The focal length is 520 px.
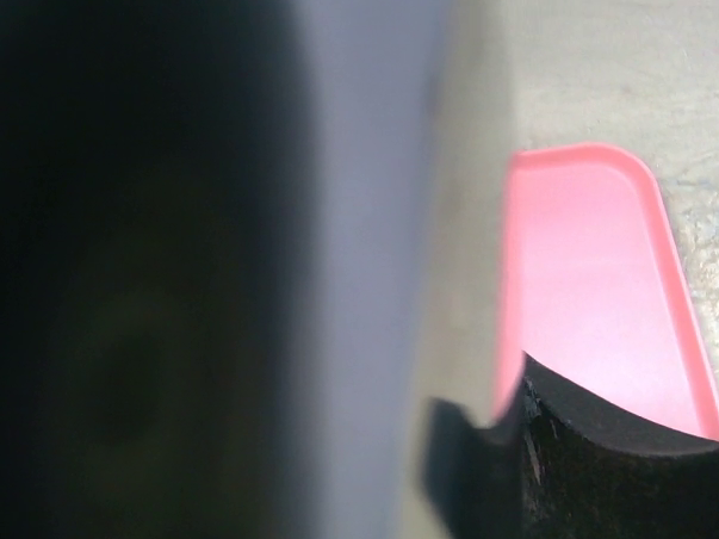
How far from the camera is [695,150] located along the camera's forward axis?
11.28 inches

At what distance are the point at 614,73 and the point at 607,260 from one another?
13.2 centimetres

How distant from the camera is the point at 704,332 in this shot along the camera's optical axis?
247mm

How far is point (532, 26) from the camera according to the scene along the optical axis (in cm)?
35.1

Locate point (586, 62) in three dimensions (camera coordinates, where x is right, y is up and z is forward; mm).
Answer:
(147, 134, 328)

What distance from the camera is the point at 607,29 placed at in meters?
0.335

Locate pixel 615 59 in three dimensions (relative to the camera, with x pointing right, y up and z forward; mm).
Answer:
(165, 135, 324)

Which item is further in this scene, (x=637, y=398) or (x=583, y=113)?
(x=583, y=113)

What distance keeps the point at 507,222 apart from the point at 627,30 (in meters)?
0.163

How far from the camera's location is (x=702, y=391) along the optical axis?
235 millimetres

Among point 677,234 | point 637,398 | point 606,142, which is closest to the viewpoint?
point 637,398

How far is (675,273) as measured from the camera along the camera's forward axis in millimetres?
256

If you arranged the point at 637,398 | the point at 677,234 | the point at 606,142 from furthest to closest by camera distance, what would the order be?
the point at 606,142, the point at 677,234, the point at 637,398

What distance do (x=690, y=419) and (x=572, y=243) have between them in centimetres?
10.5

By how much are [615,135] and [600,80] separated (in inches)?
1.70

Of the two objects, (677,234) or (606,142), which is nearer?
(677,234)

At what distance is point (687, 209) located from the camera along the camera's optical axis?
0.275 meters

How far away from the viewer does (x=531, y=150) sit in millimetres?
305

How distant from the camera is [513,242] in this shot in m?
0.290

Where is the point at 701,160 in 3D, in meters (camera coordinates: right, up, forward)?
(0.195, 0.062, 0.283)

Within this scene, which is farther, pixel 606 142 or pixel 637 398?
pixel 606 142

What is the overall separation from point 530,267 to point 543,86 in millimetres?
129

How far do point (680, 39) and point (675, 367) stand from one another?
8.45 inches
